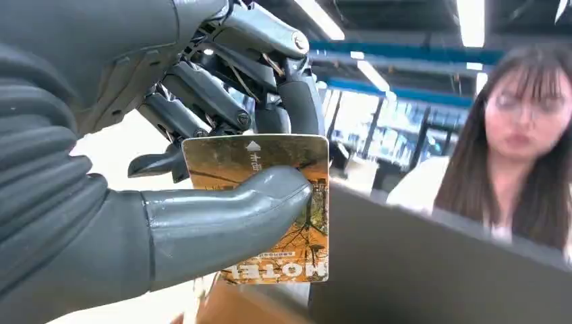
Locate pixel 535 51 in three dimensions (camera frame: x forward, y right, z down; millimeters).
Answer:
(557, 476, -218)

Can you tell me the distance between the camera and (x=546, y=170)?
21.42 inches

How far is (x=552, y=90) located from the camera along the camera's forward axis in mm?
524

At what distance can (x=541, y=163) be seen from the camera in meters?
0.550

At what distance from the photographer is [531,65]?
0.548 metres

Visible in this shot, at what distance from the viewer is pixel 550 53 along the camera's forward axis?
0.540 m

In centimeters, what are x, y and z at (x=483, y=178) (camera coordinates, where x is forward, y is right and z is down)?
(58.3, 39.2, 3.1)

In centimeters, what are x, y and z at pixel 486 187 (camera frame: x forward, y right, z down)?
(57.8, 39.5, 4.9)

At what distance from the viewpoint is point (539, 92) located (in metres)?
0.534

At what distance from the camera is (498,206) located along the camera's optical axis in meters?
0.567

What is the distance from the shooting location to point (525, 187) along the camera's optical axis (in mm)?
558

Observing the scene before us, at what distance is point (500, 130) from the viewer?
0.563 m
